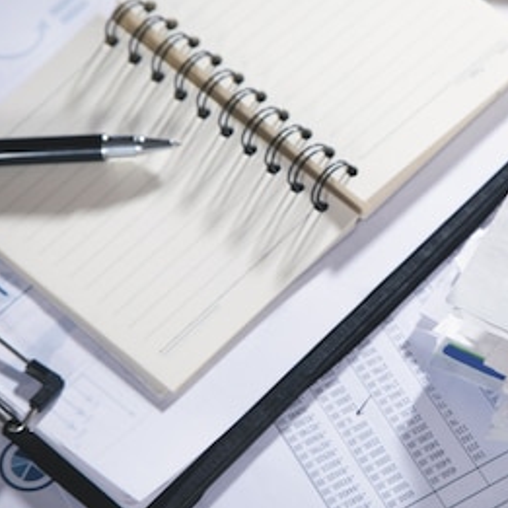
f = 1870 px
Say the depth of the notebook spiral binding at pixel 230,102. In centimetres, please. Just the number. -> 78.7
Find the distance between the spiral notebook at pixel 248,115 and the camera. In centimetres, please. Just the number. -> 78.8
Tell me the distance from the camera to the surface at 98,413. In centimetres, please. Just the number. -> 75.8
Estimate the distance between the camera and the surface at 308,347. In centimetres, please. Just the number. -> 76.9
